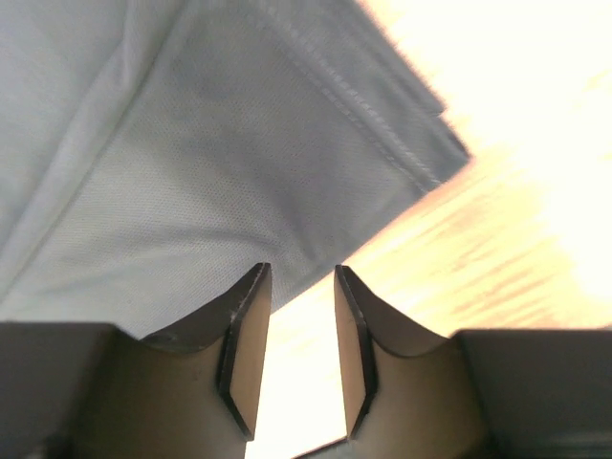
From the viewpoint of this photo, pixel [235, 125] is 142 mm away.
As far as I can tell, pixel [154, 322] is 202 mm from the camera.
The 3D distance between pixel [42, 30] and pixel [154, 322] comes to 141 mm.
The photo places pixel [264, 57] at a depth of 130 mm.
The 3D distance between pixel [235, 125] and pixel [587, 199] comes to 144 mm.
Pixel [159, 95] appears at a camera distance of 138 mm.
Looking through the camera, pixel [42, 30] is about 132 mm away.
